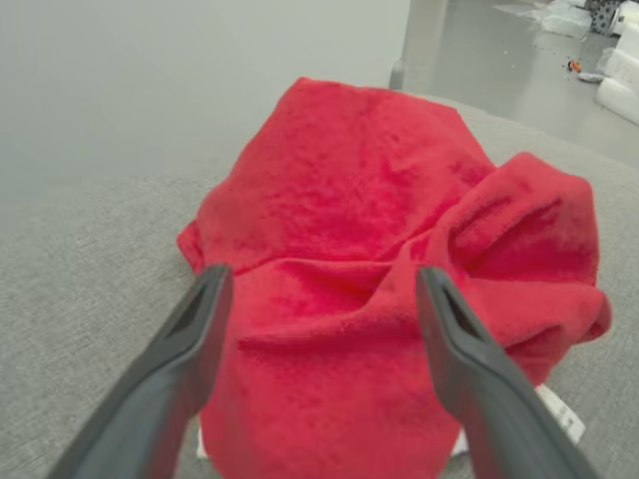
Please tell me the depth of the garment at (x=364, y=217) as seen from the camera.
157 millimeters.

Say the depth of point (x=359, y=261).
149 millimeters.

So how far is the garment at (x=364, y=217) from point (x=111, y=470)?
114 millimeters.

Give the 3D distance separating point (x=94, y=40) and point (x=175, y=44).
117 millimeters.

Depth reading at point (x=499, y=236)?
154 millimeters.

For this image, determine the depth of point (x=138, y=237).
261 millimeters.

Estimate the distance between the camera and point (x=111, y=470).
59 millimeters.

how far away is point (x=499, y=236) from point (x=138, y=237)
199 millimeters.

